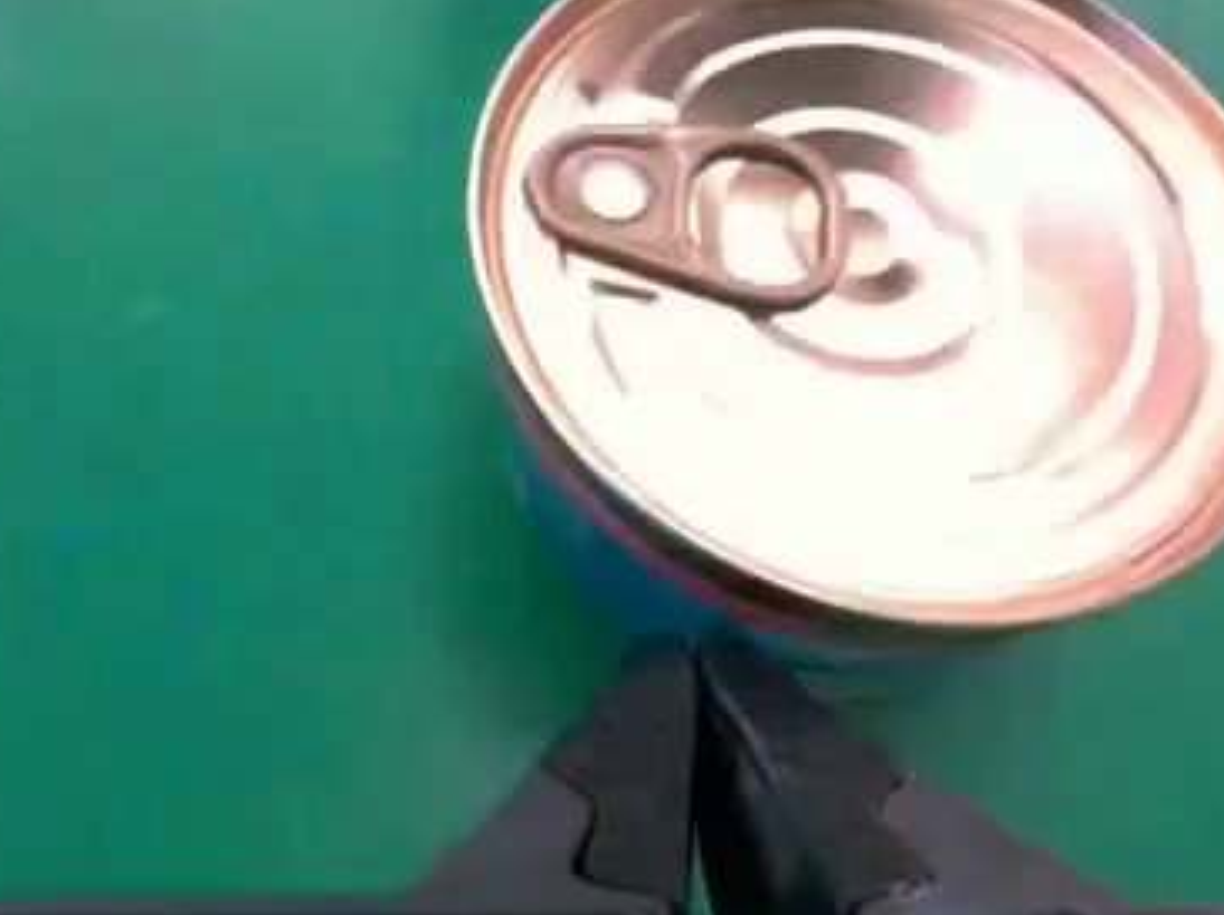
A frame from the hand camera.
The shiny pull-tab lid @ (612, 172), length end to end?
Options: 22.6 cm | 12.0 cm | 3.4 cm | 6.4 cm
3.4 cm
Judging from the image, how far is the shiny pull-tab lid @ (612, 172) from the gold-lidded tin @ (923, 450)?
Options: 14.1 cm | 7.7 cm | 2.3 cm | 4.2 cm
4.2 cm
